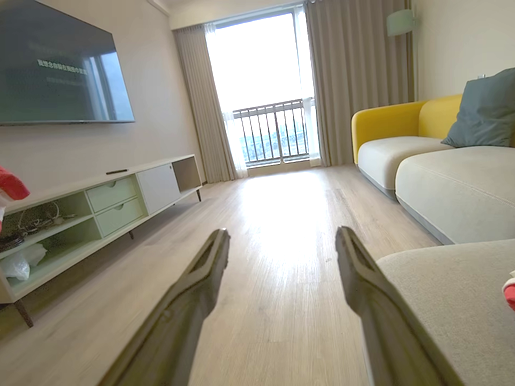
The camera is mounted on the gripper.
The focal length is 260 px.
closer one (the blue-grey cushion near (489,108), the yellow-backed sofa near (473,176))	The yellow-backed sofa.
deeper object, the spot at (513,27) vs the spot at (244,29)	The spot at (244,29).
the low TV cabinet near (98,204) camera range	1.5 metres.
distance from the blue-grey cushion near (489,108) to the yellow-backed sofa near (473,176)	0.7 metres.
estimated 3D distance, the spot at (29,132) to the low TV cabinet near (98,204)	0.6 metres.
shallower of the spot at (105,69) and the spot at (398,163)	The spot at (398,163).
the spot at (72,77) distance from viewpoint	1.7 metres.
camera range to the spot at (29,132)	1.5 metres.
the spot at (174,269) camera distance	1.4 metres.
